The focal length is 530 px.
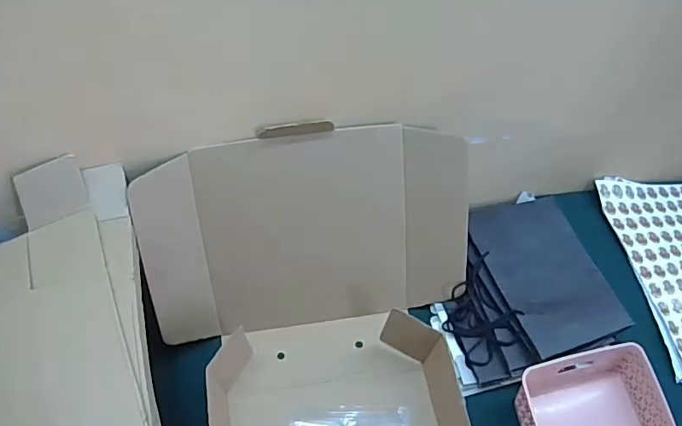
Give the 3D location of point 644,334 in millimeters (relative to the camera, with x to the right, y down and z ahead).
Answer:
(522, 187, 770)

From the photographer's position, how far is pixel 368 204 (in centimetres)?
77.7

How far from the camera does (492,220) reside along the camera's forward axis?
3.015 ft

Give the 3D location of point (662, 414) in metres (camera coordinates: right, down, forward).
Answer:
(0.501, 0.288, 0.652)

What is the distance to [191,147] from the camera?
0.699 m

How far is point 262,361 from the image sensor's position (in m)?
0.767

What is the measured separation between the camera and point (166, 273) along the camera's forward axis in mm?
704

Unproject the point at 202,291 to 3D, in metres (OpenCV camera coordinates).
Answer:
(-0.202, 0.110, 0.740)

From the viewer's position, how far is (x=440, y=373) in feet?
2.328

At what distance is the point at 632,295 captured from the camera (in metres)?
0.830

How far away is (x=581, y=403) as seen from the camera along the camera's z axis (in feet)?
2.338

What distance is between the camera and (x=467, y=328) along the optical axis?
0.795 meters

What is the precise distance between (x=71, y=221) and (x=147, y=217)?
10.6 cm

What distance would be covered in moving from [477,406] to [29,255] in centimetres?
66.7
